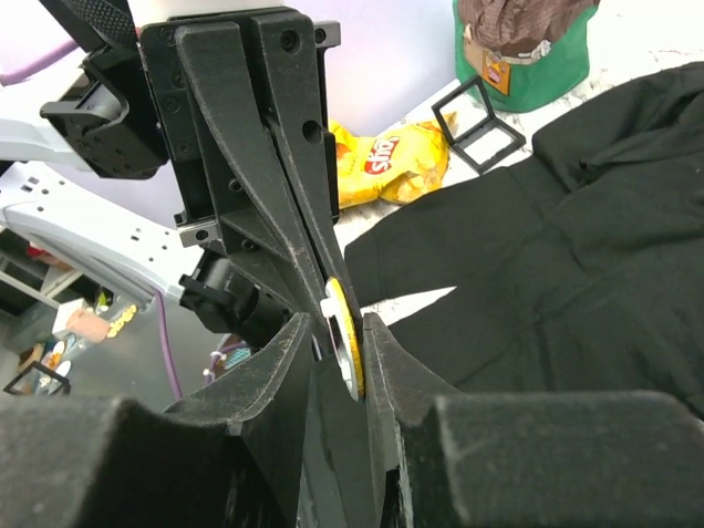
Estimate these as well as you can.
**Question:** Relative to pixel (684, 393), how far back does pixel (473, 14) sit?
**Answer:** 22.7 cm.

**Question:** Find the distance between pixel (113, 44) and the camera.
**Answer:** 22.1 cm.

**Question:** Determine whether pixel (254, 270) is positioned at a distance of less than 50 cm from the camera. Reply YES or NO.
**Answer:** YES.

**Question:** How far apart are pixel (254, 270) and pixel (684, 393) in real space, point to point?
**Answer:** 29.9 cm.

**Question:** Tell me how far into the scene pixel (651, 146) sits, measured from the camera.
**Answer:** 39.0 cm.

